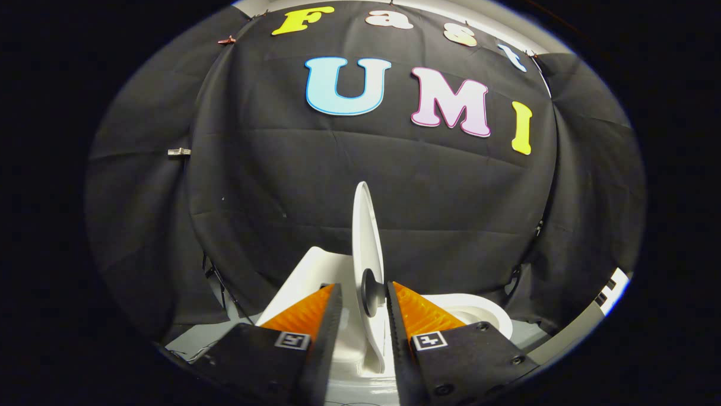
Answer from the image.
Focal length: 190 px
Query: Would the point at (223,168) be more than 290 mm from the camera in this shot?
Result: yes
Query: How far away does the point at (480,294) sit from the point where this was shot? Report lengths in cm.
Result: Looks like 89.3 cm.
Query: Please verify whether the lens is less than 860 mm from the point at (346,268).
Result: yes
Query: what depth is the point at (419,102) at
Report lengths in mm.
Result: It's about 626 mm away.
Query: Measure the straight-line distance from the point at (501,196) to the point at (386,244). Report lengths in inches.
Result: Somewhere around 23.5 in.
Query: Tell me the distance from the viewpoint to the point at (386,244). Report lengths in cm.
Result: Approximately 75.7 cm.
